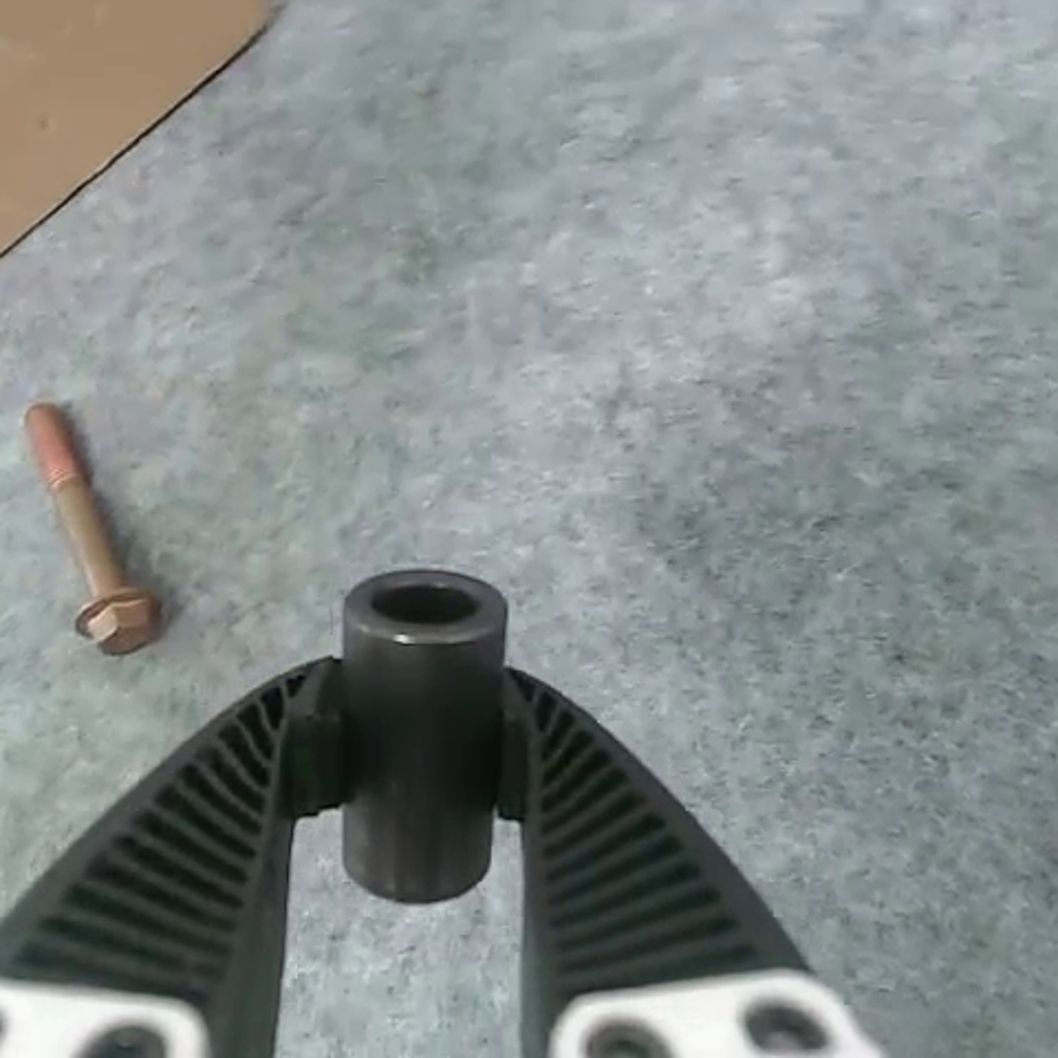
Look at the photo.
What width must the gripper clear to close on the black sleeve? In m, please. Tell me briefly. -> The physical width of the black sleeve comes out to 0.017 meters.
Longest side of the black sleeve — how long? In m, please. Tell me briefly. -> Along its longest axis, the black sleeve measures 0.039 meters.
Looking at this photo, what's the depth of the black sleeve? In m, please. Tell me briefly. -> Seen from the camera, the black sleeve lies at a depth of 0.104 meters.
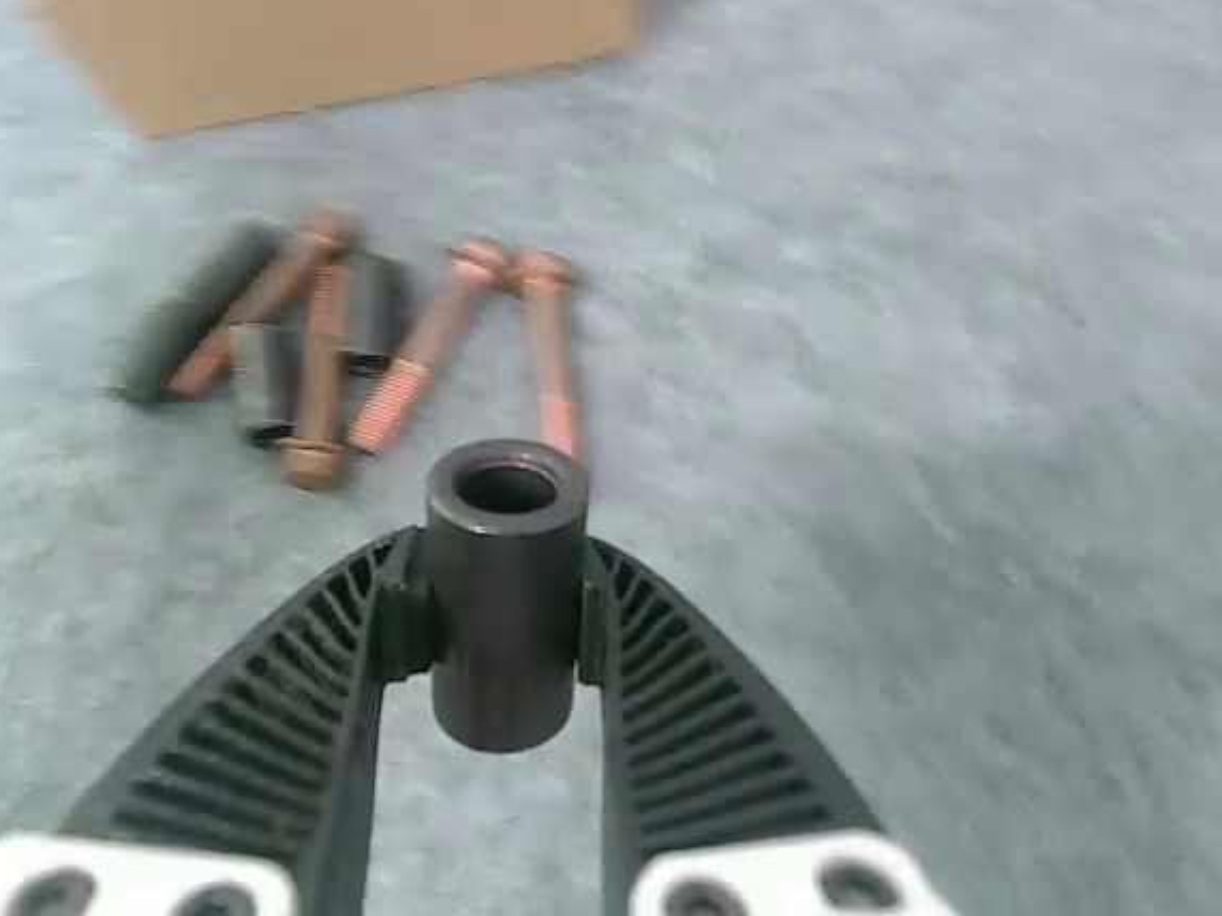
What width must the gripper clear to close on the sleeve? In m, please. Tell me briefly. -> The physical width of the sleeve comes out to 0.019 meters.
Longest side of the sleeve — how long? In m, please. Tell me briefly. -> Along its longest axis, the sleeve measures 0.042 meters.
Looking at this photo, what's the depth of the sleeve? In m, please. Tell me briefly. -> Seen from the camera, the sleeve lies at a depth of 0.112 meters.
